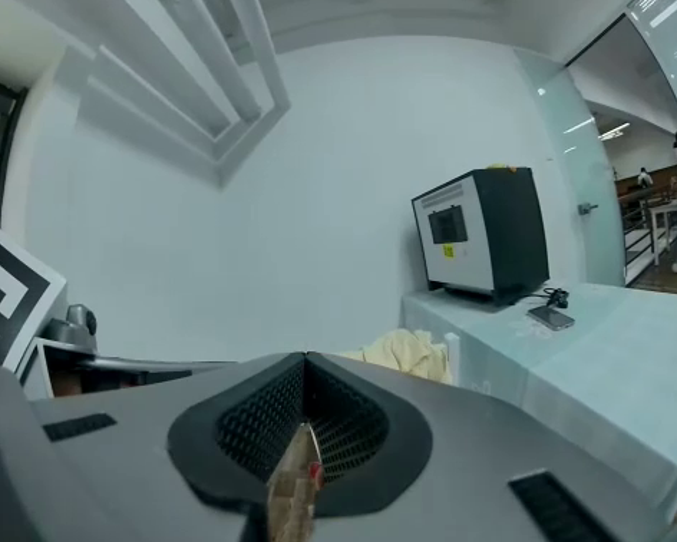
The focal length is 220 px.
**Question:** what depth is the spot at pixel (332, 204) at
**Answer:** around 117.1 centimetres

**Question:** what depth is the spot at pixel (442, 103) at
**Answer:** around 111.7 centimetres

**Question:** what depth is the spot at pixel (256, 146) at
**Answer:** around 112.4 centimetres

